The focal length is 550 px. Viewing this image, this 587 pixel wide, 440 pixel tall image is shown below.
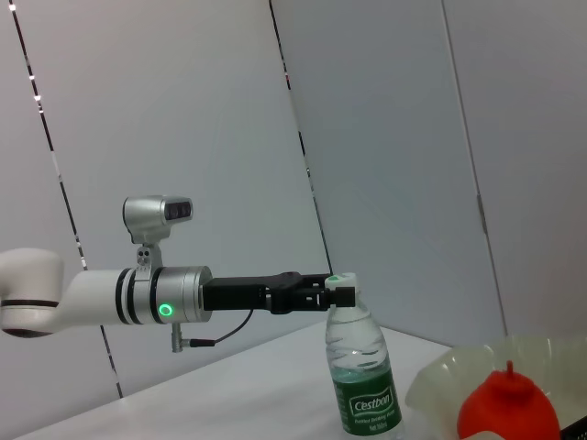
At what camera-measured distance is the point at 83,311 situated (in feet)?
1.871

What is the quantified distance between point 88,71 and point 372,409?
2.150ft

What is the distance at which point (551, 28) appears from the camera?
52.0 centimetres

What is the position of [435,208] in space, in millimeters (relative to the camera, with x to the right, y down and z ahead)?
(177, -17, 727)

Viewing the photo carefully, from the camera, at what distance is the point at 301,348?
90.3 cm

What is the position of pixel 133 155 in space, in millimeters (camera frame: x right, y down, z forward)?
(-264, -105, 886)

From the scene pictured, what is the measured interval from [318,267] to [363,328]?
491 millimetres

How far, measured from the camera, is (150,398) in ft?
2.747

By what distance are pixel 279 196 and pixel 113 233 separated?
28.6 centimetres

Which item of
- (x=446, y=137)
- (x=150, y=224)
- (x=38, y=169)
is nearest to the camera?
(x=150, y=224)

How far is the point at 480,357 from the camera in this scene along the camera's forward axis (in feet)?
1.982

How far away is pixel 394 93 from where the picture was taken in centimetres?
73.8

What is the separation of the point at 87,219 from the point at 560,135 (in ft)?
2.190

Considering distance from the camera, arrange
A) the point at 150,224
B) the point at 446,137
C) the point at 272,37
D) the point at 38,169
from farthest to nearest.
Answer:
the point at 272,37 > the point at 38,169 > the point at 446,137 > the point at 150,224

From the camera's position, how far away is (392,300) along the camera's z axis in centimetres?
87.3

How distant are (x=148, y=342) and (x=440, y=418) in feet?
1.766

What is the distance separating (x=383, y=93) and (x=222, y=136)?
0.308m

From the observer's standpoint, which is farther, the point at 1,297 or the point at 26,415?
the point at 26,415

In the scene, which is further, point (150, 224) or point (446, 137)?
point (446, 137)

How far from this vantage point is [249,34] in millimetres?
957

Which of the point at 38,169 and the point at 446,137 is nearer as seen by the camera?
the point at 446,137

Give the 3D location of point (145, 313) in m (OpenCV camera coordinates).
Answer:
(-0.155, 0.092, 0.560)

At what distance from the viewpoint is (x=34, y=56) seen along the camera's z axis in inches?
32.57
